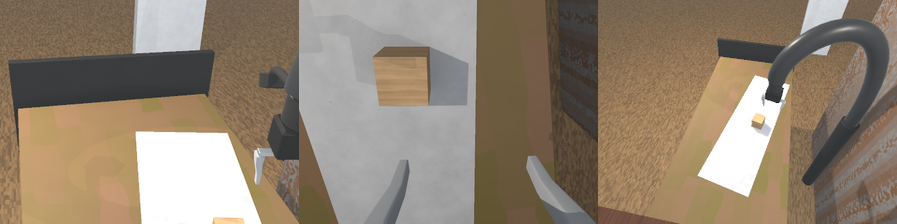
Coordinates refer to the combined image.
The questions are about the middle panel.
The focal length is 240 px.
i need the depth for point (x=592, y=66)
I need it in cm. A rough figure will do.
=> ~83 centimeters
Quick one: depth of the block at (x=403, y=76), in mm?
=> ~234 millimeters
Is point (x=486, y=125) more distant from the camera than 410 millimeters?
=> no
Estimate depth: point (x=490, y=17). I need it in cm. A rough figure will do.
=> ~26 centimeters
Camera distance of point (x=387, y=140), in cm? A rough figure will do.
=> ~33 centimeters
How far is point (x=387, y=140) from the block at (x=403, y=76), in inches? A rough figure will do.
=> ~5 inches
